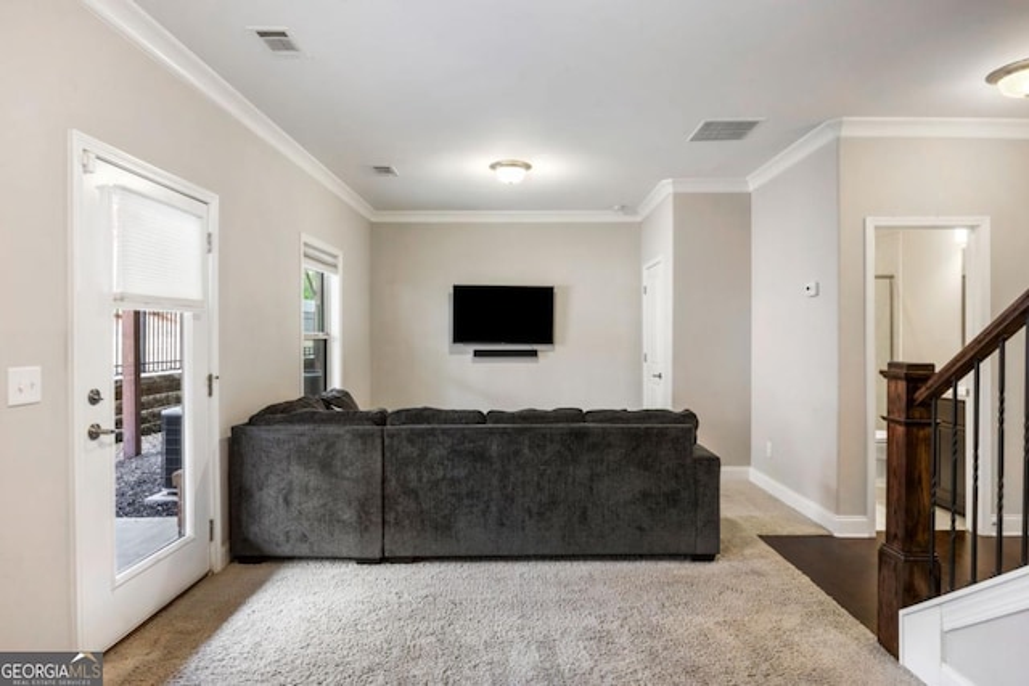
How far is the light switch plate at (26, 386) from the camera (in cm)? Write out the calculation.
Endpoints: (24, 366), (24, 405)
Physical span: about 13.5 cm
Span in pixels = 405 - 366 = 39 px
Focal length: about 550 px
Distance = focal length * physical span / span in pixels = 550 * 13.5 / 39 = 190.4 cm
